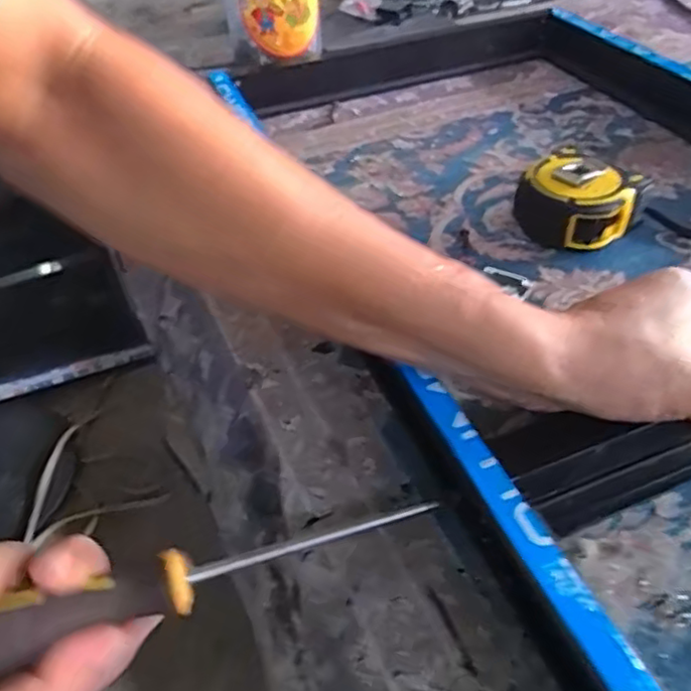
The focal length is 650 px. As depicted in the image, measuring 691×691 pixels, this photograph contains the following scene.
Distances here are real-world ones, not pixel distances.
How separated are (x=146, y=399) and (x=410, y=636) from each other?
116.3 cm

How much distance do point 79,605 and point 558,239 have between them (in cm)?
35.8

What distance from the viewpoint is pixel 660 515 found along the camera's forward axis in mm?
303

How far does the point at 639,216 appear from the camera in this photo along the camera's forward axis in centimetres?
46.6

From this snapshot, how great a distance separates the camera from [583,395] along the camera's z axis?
0.909ft

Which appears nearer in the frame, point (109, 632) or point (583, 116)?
point (109, 632)

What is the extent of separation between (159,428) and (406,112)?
93.9cm

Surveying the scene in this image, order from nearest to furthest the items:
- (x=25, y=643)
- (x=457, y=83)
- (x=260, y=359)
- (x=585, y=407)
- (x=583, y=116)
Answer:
(x=25, y=643) < (x=585, y=407) < (x=260, y=359) < (x=583, y=116) < (x=457, y=83)

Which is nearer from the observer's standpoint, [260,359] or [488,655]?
[488,655]

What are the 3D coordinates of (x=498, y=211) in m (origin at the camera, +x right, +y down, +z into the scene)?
(0.116, -0.102, 0.493)

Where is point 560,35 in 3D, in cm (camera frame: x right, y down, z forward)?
(22.2, -32.0, 67.2)

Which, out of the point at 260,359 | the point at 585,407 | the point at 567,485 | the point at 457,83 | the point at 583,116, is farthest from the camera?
the point at 457,83

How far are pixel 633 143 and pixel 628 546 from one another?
0.386 metres

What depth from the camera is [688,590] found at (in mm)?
275

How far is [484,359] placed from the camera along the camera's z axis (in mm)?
279

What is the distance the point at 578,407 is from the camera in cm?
28.5

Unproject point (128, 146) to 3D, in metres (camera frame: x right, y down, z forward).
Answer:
(-0.083, -0.076, 0.249)

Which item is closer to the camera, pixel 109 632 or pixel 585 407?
pixel 109 632

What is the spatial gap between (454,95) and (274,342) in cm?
37.4

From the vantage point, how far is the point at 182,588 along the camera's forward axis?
266 mm

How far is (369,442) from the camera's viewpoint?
13.29 inches

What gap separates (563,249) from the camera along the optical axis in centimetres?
44.6

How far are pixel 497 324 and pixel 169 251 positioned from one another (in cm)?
14.2
